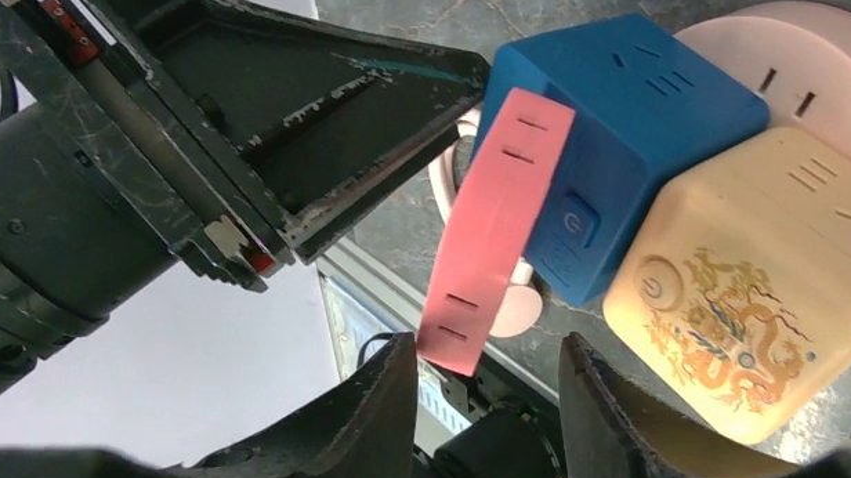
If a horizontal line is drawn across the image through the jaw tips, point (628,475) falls below it.
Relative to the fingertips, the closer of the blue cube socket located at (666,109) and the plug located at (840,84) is the blue cube socket.
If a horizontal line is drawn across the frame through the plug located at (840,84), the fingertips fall below it.
